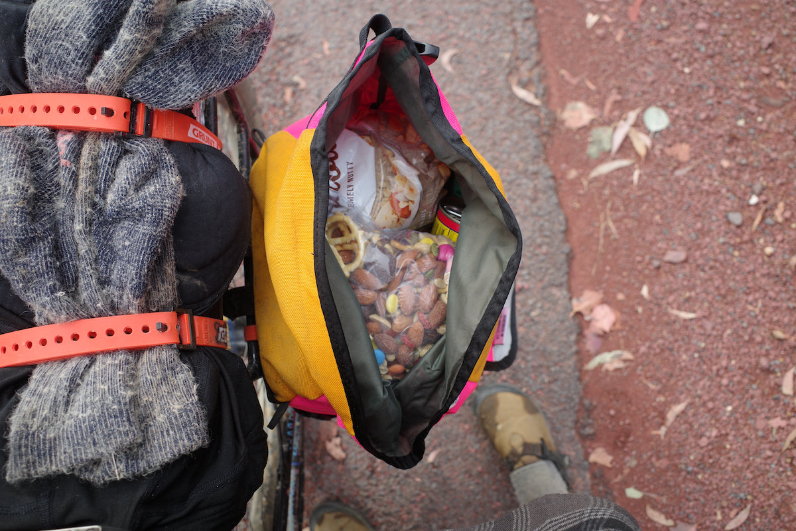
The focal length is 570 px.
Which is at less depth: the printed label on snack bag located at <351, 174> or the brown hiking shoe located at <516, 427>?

The printed label on snack bag

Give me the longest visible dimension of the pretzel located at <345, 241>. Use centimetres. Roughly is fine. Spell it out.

Six centimetres

